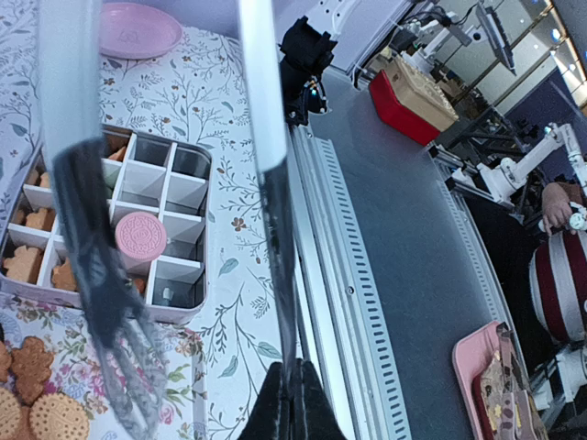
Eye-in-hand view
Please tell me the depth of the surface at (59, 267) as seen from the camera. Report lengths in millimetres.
Roughly 203 mm

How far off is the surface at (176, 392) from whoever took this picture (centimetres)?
Roughly 23.0 cm

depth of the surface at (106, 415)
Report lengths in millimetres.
Roughly 189 mm

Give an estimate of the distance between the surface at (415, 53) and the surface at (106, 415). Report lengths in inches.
Roughly 58.4 in

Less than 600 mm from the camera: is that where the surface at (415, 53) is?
No

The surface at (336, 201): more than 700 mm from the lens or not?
No

